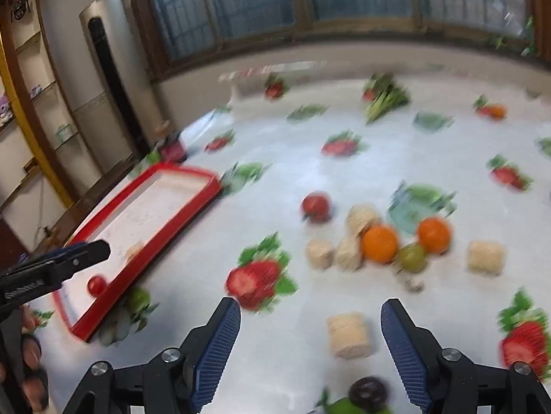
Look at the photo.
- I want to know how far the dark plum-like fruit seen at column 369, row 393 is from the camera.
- The dark plum-like fruit seen at column 369, row 393 has a depth from the camera of 5.9 in.
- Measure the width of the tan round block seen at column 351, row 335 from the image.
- Measured across, the tan round block seen at column 351, row 335 comes to 1.2 in.
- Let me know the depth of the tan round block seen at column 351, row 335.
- Along the camera's viewing axis, the tan round block seen at column 351, row 335 is 6.9 in out.
